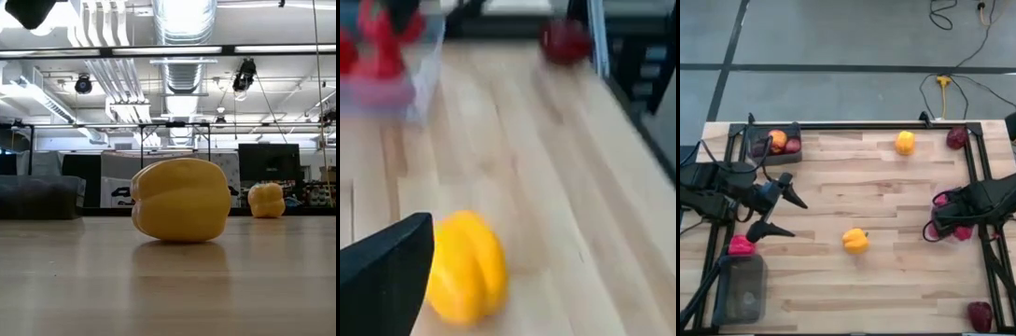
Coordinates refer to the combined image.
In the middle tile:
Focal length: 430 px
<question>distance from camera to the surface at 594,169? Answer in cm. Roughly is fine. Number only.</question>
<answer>52</answer>
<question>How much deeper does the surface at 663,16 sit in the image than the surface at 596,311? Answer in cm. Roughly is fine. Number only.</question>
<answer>42</answer>
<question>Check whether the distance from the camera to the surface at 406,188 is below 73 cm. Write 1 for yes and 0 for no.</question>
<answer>1</answer>
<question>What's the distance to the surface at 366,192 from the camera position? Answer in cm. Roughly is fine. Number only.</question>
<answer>46</answer>
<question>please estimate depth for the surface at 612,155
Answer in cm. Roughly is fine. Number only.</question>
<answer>54</answer>
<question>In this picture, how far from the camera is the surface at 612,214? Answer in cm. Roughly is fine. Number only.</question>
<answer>47</answer>
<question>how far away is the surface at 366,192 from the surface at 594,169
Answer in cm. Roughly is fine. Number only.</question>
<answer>26</answer>
